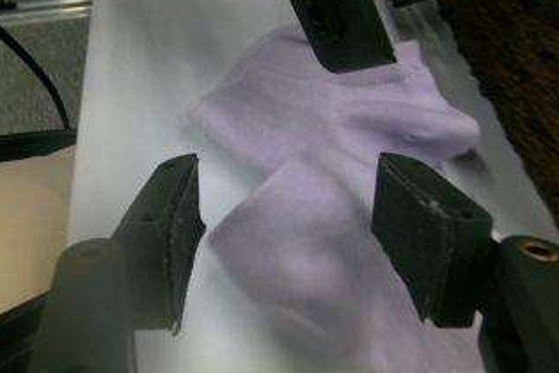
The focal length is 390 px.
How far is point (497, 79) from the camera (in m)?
0.168
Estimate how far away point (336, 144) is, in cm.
15.5
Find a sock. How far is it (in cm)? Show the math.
Position in the image: (281, 103)
Endpoints: (190, 107), (436, 89)
Apparent size = sqrt((436 - 190)^2 + (107 - 89)^2) = 247 px
True size: about 10.1 cm
Depth = focal length * true size / apparent size = 390 * 10.1 / 247 = 15.9 cm
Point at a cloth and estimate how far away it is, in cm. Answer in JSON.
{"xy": [307, 123], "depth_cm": 16.0}
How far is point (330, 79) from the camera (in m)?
0.167
